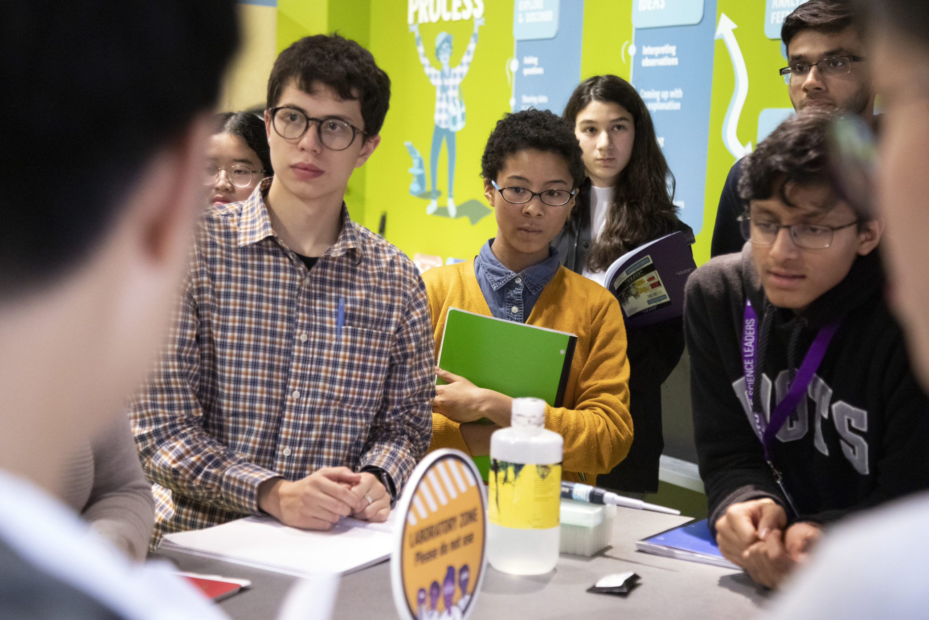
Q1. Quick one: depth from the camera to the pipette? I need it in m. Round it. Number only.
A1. 1.6

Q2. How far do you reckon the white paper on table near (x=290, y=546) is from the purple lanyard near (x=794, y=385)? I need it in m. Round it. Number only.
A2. 0.7

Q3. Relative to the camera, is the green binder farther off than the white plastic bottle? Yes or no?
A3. yes

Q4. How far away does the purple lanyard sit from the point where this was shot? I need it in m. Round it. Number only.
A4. 1.7

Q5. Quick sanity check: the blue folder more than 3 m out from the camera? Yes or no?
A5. no

